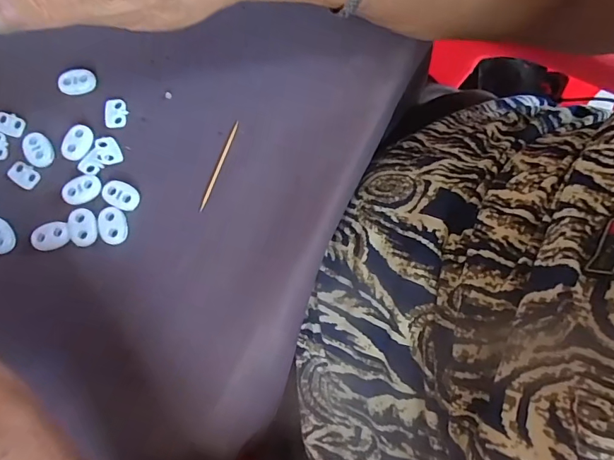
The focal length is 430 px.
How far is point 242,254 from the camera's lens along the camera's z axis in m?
0.248

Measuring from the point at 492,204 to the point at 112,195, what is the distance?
21.2 centimetres

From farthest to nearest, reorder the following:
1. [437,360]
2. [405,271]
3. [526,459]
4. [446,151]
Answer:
[446,151] → [405,271] → [437,360] → [526,459]

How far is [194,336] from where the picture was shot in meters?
0.233

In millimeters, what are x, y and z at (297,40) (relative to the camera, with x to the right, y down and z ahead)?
(-6, -121, 276)

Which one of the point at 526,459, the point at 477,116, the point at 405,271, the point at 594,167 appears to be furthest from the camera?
the point at 477,116

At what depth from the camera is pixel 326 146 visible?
272 mm

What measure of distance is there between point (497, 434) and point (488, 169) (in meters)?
0.141

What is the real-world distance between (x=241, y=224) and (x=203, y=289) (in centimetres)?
4.3

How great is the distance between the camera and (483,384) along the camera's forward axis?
0.621 feet

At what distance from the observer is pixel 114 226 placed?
25.3 centimetres

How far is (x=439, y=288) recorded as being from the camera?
0.216 m

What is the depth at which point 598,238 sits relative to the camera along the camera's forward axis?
0.169 meters

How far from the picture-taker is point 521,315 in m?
0.172

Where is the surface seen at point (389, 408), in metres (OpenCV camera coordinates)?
(0.044, 0.096, 0.231)

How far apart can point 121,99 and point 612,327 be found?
27.9 cm

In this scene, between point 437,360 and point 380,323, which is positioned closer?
point 437,360

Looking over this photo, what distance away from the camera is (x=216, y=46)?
27.4 cm

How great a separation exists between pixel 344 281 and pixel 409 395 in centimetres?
7.1

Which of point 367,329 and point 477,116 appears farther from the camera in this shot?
point 477,116

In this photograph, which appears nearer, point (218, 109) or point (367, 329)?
point (367, 329)

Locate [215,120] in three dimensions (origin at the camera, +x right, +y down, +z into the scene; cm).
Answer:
(-5.8, -6.9, 27.1)

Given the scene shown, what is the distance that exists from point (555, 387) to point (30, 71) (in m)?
0.326
